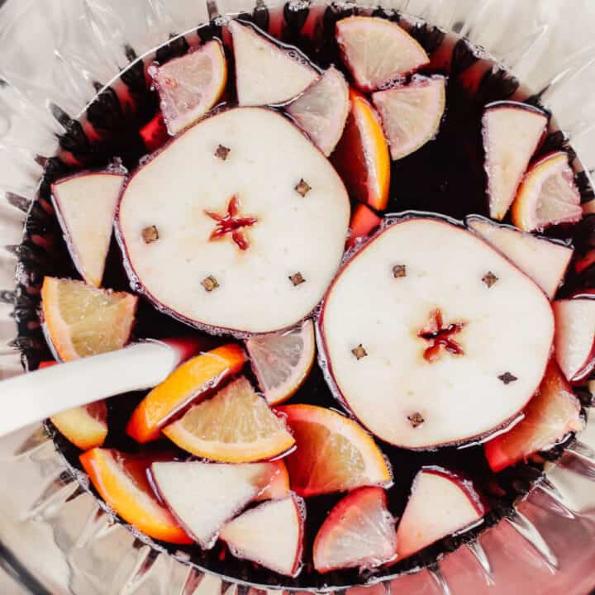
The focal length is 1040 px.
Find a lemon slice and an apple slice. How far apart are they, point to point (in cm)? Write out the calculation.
Lemon slice: pixel (283, 360), depth ~ 33.4 cm
Apple slice: pixel (433, 335), depth ~ 32.9 cm
Difference in the image plane ~ 4.9 cm
Depth difference = 33.4 - 32.9 = 0.5 cm
Total distance = sqrt(difference in the image plane**2 + depth difference**2) = sqrt(4.9**2 + 0.5**2) = 4.9 cm
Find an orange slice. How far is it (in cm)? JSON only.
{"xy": [232, 427], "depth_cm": 33.0}
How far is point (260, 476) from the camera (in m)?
0.333
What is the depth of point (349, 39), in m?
0.344
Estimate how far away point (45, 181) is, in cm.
34.9
